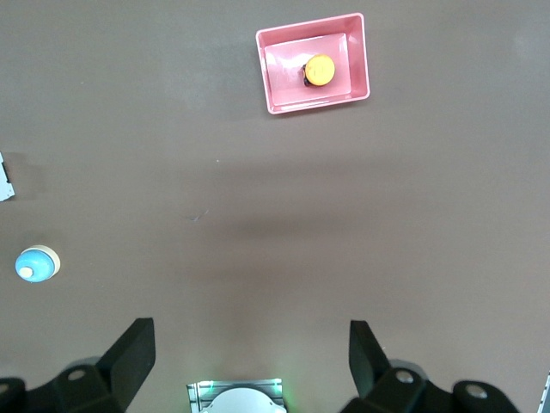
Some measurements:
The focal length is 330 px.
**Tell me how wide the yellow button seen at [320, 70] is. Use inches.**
1.6 in

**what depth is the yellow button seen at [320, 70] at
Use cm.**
44.3 cm

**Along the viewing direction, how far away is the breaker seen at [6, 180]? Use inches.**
21.4 in

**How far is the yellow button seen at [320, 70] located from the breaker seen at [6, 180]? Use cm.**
53.1 cm

